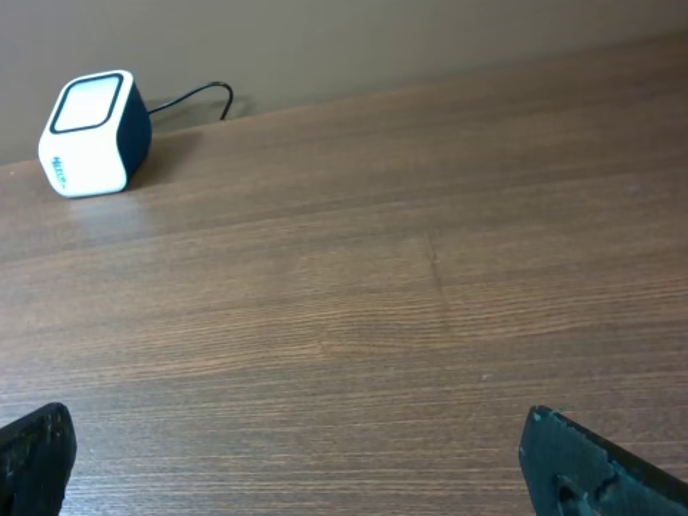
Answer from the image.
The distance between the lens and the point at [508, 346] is 25.9 cm.
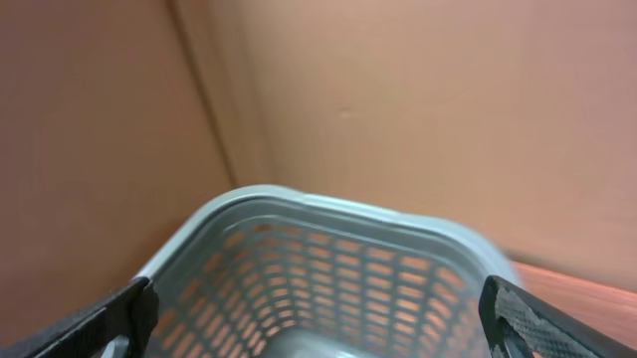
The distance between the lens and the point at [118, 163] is 42.7 cm.
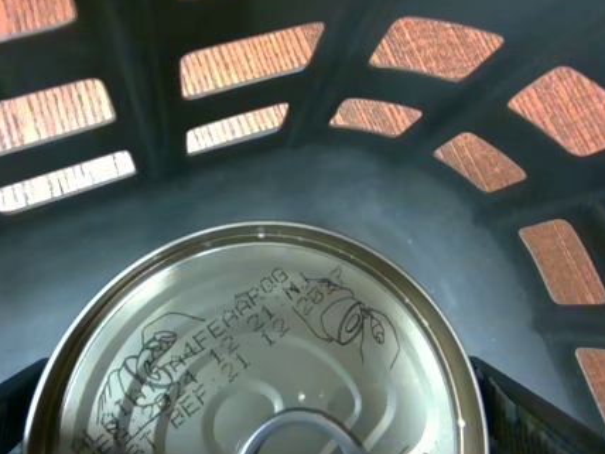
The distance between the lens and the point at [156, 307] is 7.8 cm.
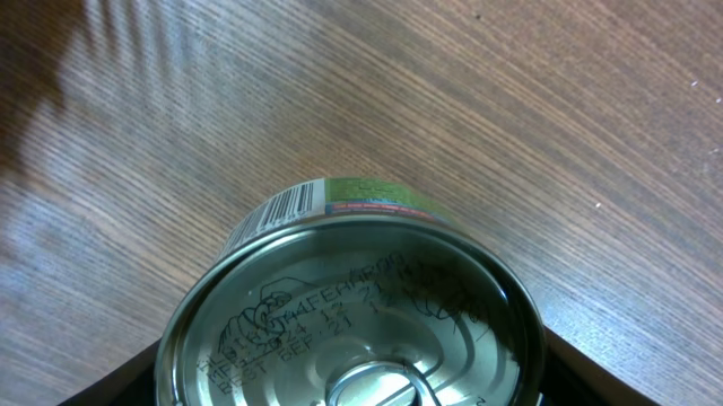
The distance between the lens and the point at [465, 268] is 7.2 cm.
